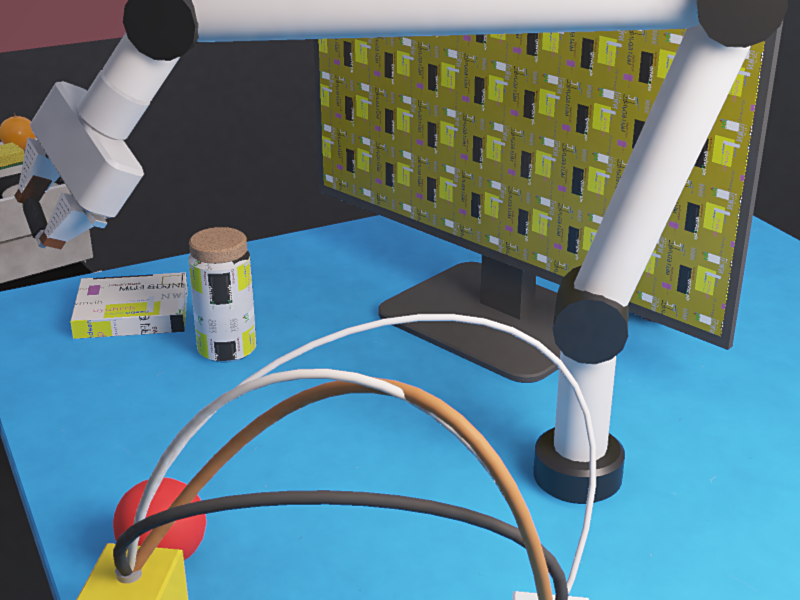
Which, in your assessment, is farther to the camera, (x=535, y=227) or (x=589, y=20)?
(x=535, y=227)

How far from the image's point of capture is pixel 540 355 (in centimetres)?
117.2

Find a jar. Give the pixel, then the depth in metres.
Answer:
(222,294), 1.136 metres

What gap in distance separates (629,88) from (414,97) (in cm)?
26.6

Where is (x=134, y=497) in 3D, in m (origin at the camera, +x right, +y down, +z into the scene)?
(-0.203, 0.151, 0.887)

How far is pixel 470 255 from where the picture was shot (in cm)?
139.6

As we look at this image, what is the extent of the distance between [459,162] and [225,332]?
0.297m

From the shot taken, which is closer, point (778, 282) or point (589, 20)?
point (589, 20)

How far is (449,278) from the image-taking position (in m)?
1.322

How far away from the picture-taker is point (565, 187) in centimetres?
111.7

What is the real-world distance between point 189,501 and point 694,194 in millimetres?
520

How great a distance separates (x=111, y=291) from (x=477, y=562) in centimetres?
56.1

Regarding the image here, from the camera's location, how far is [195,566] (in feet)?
2.988

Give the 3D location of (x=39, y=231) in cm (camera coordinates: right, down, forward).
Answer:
(-30.3, -5.7, 97.4)

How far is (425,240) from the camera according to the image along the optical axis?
1434mm

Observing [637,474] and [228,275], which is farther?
[228,275]

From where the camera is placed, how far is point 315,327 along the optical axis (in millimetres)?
1244

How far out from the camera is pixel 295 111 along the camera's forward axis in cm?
460.1

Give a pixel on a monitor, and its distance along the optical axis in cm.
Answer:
[535,175], 113.8 cm
